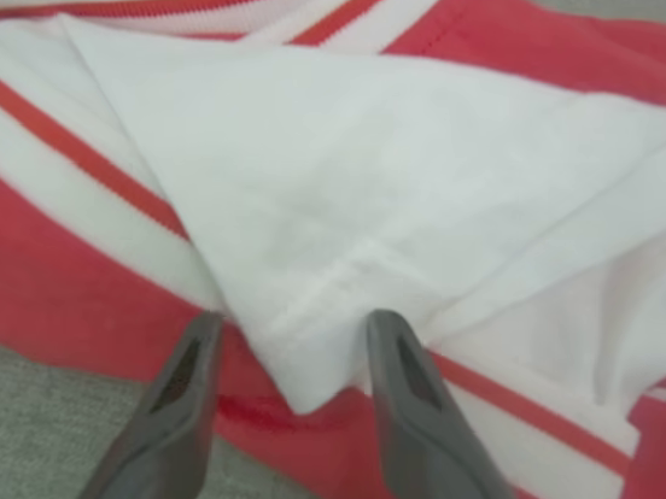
> Of the two, the spot at (508, 21) and the spot at (664, 467), which is closest to the camera?
The spot at (664, 467).
> From where this photo was taken, how far away is the spot at (193, 376)? [centimeters]
~8.9 cm.
> Camera distance of the spot at (514, 60)? [centimeters]
~14.7 cm.
> Which is closer to where the photo was taken from, the spot at (135, 354) or the spot at (484, 31)?
The spot at (135, 354).
> How long would a straight line from the spot at (135, 354) to the spot at (11, 370) be? [centimeters]
~2.8 cm.
> Does the spot at (11, 370) lie beyond 5 cm of the camera?
Yes.
> Compute the norm of the vector from the spot at (508, 21) to the spot at (484, 31). [centimeters]
~0.7 cm.
